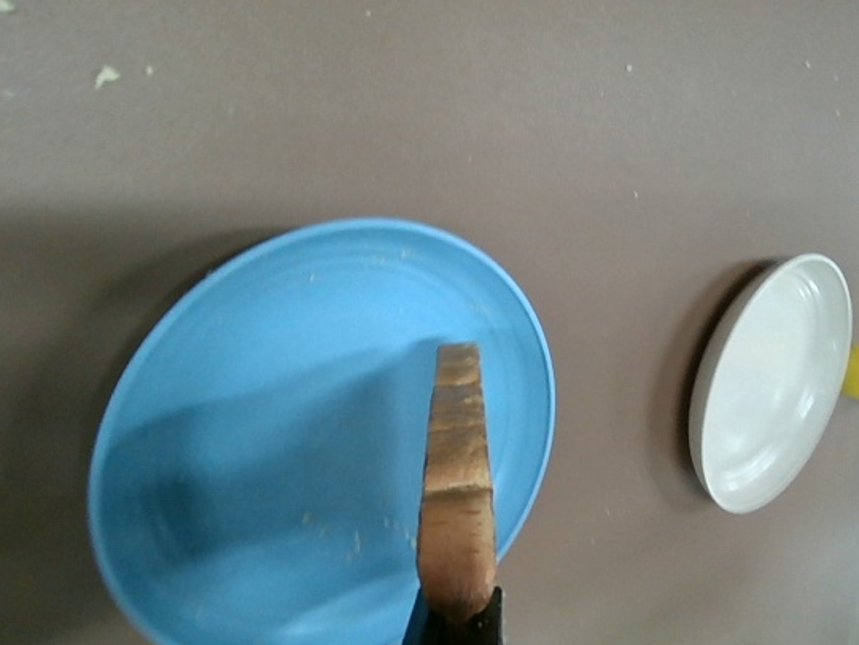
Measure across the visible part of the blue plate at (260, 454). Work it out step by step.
Real size ≈ 19.4 cm
Opposite edges: (123, 609), (514, 282)
Apparent size = √((514 - 123)² + (609 - 282)²) = 510 px
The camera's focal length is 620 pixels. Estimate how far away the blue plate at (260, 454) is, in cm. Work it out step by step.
Distance = focal length · real size / apparent size = 620 · 19.4 / 510 = 23.6 cm
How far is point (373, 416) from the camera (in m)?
0.271
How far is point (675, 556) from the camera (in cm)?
48.6
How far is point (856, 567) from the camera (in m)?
0.791
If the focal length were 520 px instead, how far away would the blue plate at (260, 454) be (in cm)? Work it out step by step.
Distance = focal length · real size / apparent size = 520 · 19.4 / 510 = 19.8 cm
